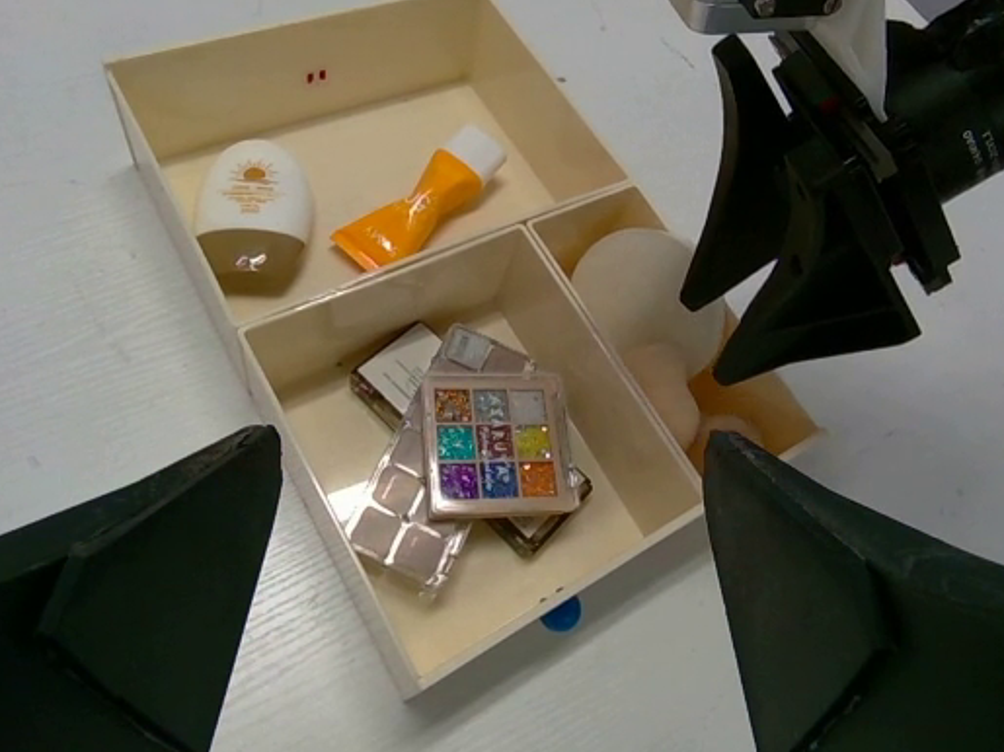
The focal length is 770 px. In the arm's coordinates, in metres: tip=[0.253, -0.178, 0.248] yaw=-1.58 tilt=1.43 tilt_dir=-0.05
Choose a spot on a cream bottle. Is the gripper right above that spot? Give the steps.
Cream bottle: pixel (254, 205)
Spot straight below the gripper: (396, 623)
Gap right in the image ≈ -0.090 m
Gap up in the image ≈ 0.216 m
Image right, in the arm's axes = (cos(yaw), sin(yaw)) = (cos(-1.58), sin(-1.58)) = (-0.009, -1.000)
Image up, in the arm's axes = (-sin(yaw), cos(yaw)) = (1.000, -0.009)
Move = gap right × image right + gap up × image up = -0.090 × (-0.009, -1.000) + 0.216 × (1.000, -0.009) = (0.217, 0.088) m
New position = tip + move = (0.253, -0.178) + (0.217, 0.088) = (0.470, -0.090) m
Distance to move = √(0.217² + 0.088²) = 0.234 m
Lined up (within 0.02 m)? 0.234 ≥ 0.02, so no
